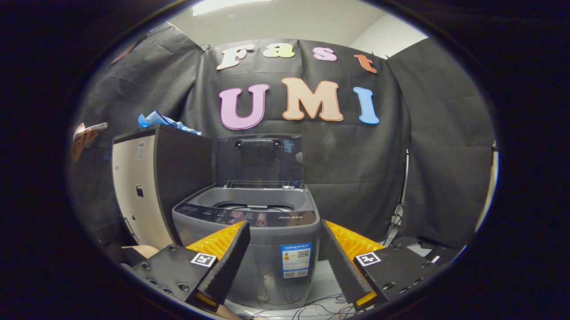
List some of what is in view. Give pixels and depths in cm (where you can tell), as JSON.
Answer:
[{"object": "pale side panel", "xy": [151, 187]}, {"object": "crumpled bright blue cloth", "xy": [161, 121]}, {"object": "dark see-through washing machine lid", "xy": [259, 161]}, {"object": "grey plastic top-loading washing machine", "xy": [260, 240], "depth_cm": 23.1}]

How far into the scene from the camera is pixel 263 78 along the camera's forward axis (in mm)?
684

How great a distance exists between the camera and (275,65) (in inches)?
27.03

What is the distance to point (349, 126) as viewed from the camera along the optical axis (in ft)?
2.372

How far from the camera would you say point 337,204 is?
73.7 centimetres

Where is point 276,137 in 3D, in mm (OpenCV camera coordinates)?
(-44, -123, 531)

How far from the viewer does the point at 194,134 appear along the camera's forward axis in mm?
395

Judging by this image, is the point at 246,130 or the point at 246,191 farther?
the point at 246,130

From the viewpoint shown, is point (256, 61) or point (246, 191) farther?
point (256, 61)

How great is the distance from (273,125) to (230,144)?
0.263 meters

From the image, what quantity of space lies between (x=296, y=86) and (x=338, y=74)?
1.052ft

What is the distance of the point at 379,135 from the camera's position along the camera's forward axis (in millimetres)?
722

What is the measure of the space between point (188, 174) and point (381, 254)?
1.577 feet

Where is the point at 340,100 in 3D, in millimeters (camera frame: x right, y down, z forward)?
(295, -424, 711)

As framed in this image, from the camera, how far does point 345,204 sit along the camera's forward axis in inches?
29.05

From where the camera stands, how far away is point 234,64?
69.3 centimetres

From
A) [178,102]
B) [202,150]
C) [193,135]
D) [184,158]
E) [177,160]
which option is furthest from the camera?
[178,102]

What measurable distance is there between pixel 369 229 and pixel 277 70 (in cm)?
127.5
